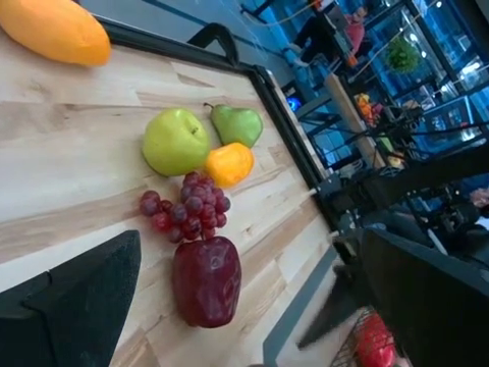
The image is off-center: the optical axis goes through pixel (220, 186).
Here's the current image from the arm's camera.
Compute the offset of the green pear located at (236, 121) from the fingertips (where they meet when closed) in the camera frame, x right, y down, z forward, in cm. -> (1.4, -12.0, 40.1)
